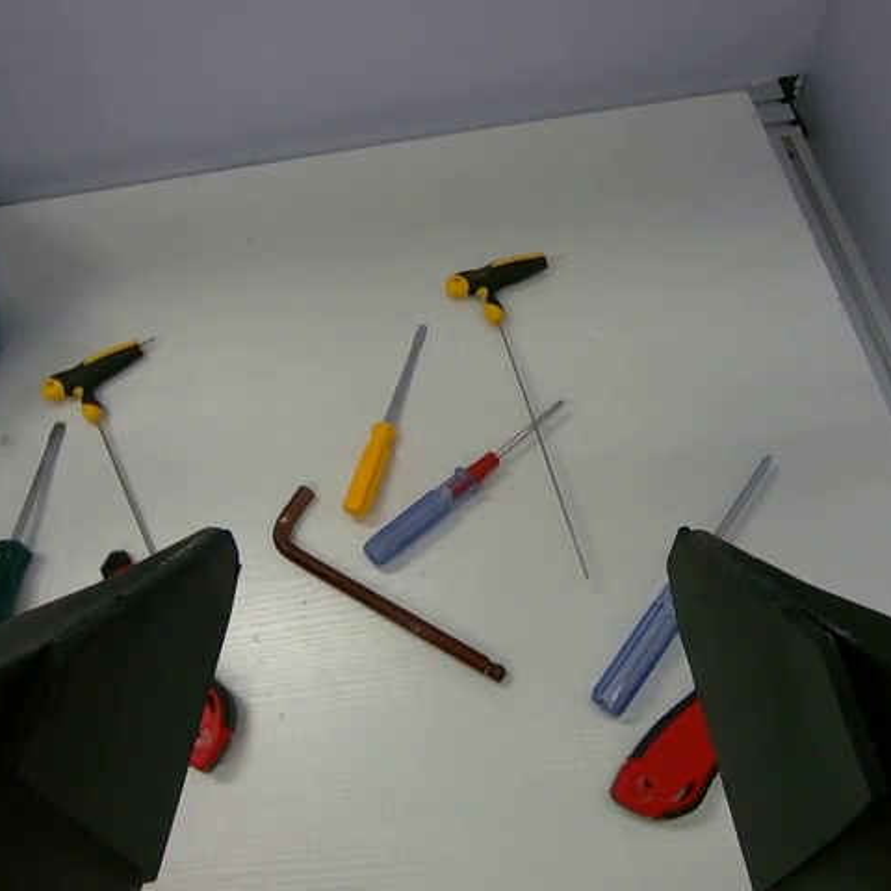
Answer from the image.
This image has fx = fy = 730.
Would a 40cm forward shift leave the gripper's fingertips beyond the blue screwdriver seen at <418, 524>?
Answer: Yes
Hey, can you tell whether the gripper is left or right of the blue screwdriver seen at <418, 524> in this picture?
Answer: right
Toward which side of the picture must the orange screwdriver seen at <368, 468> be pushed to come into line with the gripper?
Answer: right
